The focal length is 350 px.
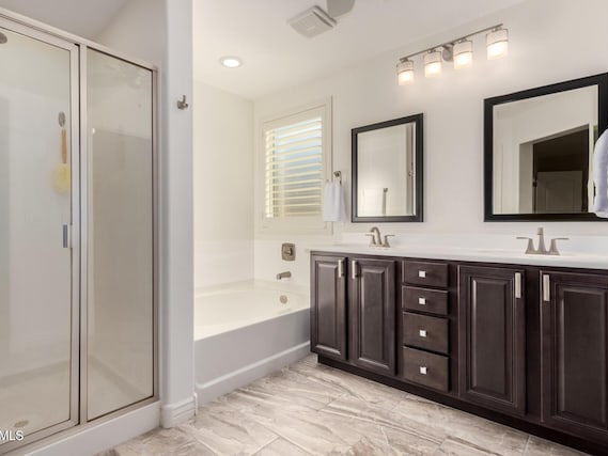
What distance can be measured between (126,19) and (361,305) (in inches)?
93.6

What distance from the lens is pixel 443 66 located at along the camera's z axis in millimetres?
2520

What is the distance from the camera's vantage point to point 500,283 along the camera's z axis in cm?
186

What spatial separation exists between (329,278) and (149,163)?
1.45 metres

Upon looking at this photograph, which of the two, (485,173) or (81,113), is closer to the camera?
(81,113)

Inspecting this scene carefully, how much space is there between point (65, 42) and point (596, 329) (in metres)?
2.74

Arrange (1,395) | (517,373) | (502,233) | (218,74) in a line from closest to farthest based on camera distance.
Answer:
(1,395)
(517,373)
(502,233)
(218,74)

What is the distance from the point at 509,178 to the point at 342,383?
171cm

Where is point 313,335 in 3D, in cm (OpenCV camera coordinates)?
(7, 83, 267)

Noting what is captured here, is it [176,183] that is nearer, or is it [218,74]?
[176,183]

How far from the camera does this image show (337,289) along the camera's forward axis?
253 cm

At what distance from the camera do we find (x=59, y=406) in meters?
1.55

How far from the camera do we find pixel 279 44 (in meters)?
2.60

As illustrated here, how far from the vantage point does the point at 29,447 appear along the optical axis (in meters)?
1.43

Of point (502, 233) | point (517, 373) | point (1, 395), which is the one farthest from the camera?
point (502, 233)

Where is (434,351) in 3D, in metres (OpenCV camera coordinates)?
(0.77, 0.73, 2.08)

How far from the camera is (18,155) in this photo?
4.97 ft

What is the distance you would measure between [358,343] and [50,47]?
2389mm

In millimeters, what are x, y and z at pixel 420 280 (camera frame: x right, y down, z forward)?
(703, 318, 2132)

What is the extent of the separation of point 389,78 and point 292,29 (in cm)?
87

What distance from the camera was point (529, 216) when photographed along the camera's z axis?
2156mm

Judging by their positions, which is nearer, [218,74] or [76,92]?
[76,92]

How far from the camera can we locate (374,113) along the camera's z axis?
287cm
